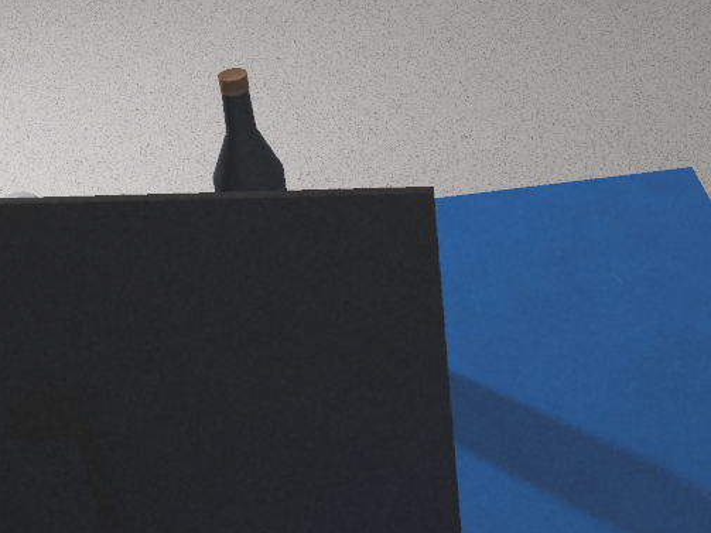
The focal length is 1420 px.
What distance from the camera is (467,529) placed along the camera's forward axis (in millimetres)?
1289

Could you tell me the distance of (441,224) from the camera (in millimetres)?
1729

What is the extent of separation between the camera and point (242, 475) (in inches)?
40.90

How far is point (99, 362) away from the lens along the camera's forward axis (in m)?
0.99

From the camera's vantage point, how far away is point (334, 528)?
1.06 meters

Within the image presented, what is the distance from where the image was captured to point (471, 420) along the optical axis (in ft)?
4.64

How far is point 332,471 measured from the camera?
3.366ft

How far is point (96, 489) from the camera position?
104.1cm

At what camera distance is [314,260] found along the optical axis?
0.93 meters
